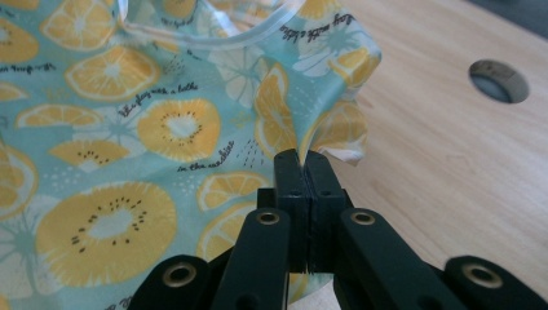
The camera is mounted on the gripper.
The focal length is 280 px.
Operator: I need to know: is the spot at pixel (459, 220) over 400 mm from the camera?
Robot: No.
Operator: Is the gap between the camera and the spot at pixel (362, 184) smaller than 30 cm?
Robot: Yes.
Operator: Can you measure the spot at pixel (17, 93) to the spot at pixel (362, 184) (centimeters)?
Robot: 23.6 cm.
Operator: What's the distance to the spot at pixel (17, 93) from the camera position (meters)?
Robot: 0.187 m.
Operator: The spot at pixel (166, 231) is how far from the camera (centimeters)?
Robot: 16.1 cm.
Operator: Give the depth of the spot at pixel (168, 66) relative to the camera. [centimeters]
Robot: 20.8 cm.
